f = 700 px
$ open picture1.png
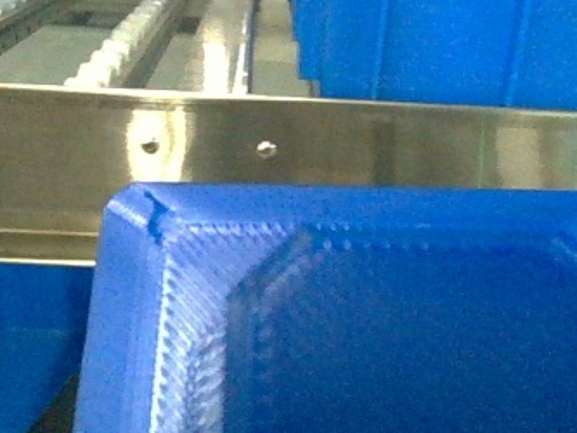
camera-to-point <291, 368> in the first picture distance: 66 mm
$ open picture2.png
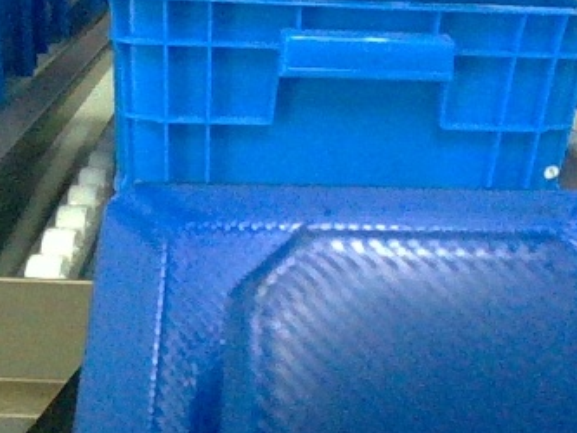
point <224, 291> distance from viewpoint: 77 mm
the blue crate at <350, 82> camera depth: 432 mm
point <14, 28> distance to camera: 714 mm
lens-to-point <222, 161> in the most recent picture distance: 452 mm
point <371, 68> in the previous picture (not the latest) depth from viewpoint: 335 mm
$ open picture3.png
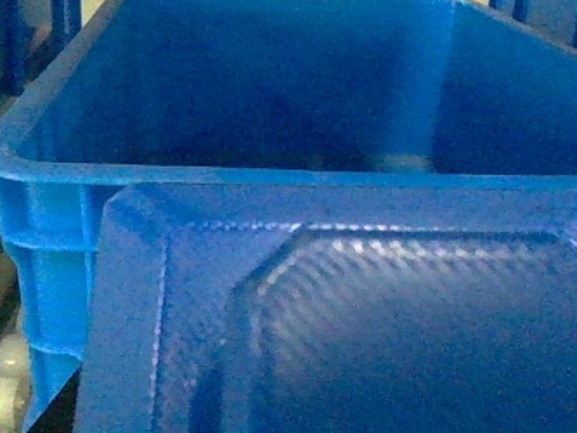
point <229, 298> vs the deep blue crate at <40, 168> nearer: point <229, 298>
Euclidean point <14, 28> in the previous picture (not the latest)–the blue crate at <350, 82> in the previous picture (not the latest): 446 mm
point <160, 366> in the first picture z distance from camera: 67 mm
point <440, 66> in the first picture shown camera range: 338 mm
